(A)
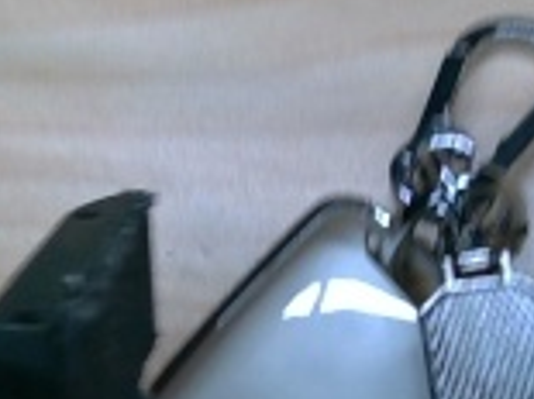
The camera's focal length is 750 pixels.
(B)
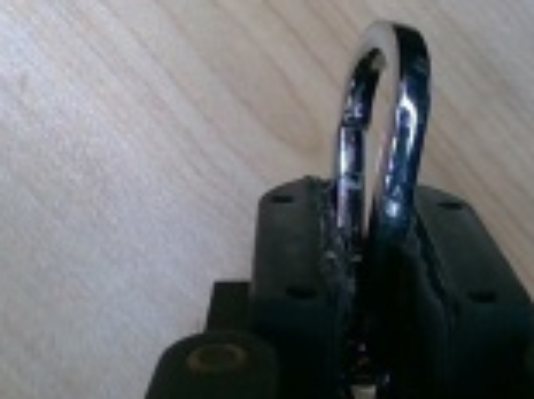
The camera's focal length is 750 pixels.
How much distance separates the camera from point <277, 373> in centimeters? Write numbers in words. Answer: Seven centimetres
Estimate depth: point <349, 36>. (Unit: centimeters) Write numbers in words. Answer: Thirteen centimetres
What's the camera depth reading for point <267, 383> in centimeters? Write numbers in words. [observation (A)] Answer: Ten centimetres
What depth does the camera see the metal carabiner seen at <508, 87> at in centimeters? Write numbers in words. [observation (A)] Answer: Thirteen centimetres
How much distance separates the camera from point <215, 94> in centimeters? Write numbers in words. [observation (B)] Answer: Fourteen centimetres
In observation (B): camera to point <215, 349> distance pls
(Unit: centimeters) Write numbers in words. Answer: Eight centimetres
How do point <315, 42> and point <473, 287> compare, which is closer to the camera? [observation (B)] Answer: Point <473, 287>
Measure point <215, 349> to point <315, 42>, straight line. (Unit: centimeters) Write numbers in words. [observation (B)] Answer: Seven centimetres
